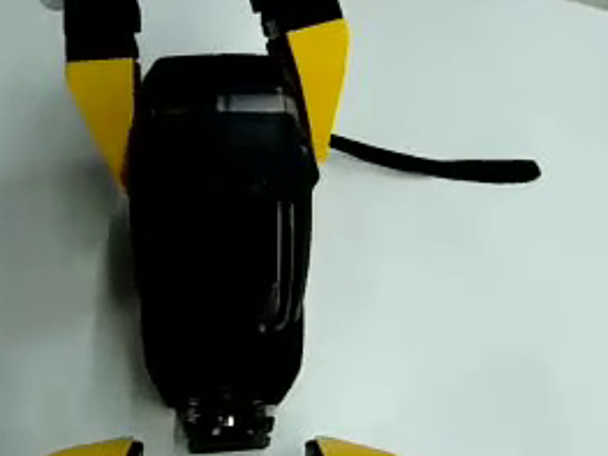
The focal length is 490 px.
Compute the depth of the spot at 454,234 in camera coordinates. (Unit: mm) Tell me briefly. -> The range from the camera to the spot at 454,234 is 211 millimeters.
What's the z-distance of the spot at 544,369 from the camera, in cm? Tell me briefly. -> From the viewpoint of this photo, the spot at 544,369 is 16.9 centimeters away.
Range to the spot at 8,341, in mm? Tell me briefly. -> The spot at 8,341 appears at a camera distance of 151 millimeters.
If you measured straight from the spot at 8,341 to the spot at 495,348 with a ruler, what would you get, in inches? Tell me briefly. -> Going straight from the spot at 8,341 to the spot at 495,348 covers 7.1 inches.
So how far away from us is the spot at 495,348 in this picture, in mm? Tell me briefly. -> The estimated depth of the spot at 495,348 from the camera is 174 millimeters.
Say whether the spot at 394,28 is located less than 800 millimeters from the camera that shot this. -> Yes
